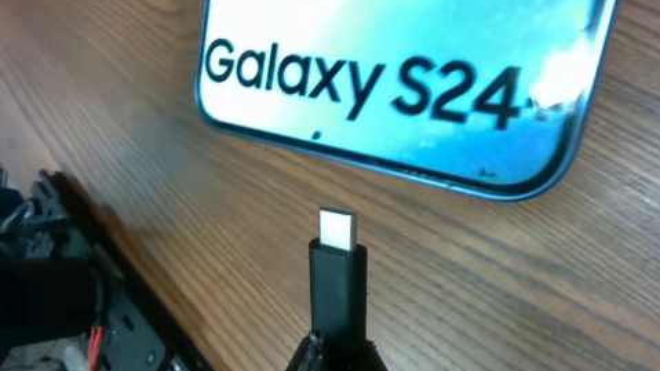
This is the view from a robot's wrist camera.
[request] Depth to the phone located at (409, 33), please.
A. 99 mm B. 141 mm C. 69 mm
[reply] C
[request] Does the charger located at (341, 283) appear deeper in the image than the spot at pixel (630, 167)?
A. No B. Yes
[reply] A
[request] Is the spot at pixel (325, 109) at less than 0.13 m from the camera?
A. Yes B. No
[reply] A
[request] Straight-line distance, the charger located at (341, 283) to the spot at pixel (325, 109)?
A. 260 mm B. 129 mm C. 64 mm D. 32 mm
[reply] D
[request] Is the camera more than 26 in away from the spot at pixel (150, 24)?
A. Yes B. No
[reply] B
